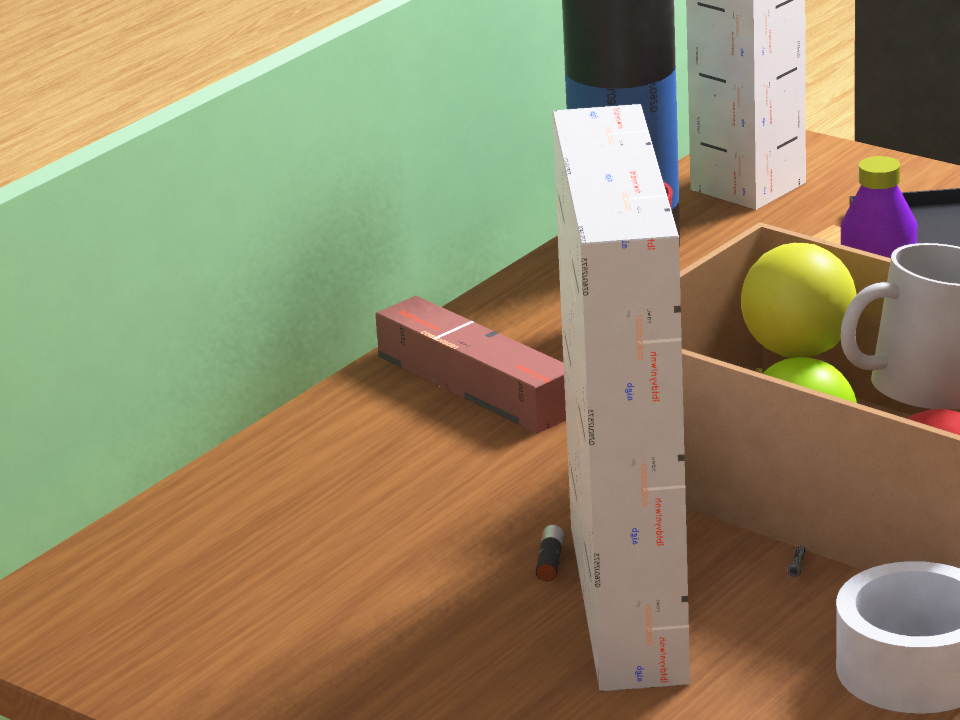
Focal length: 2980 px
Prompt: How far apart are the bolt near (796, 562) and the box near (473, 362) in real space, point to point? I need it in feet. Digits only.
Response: 1.1

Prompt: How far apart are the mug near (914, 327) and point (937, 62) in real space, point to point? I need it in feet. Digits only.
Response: 2.7

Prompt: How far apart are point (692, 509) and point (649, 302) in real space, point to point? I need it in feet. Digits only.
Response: 1.1

